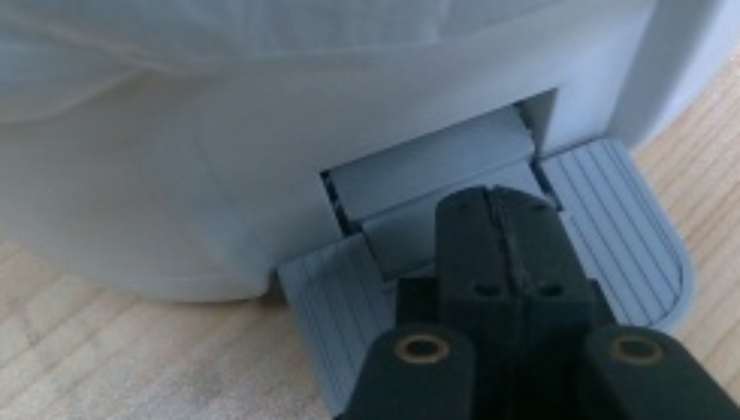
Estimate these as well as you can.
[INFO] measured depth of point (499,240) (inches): 3
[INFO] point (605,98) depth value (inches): 4
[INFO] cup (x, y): Not in view
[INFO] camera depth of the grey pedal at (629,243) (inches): 4
